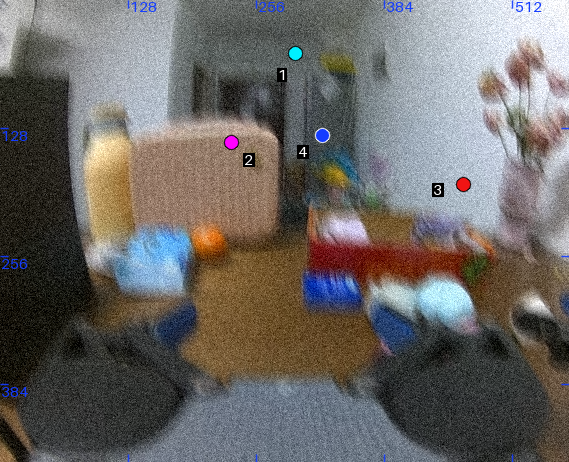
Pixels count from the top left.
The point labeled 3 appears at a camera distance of one thousand one hundred one millimetres.
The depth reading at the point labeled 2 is four hundred sixty-eight millimetres.
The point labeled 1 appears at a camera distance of three thousand nine hundred five millimetres.
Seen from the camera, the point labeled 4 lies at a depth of two thousand eight hundred eighty-three millimetres.
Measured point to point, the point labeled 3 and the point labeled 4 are two thousand fifteen millimetres apart.
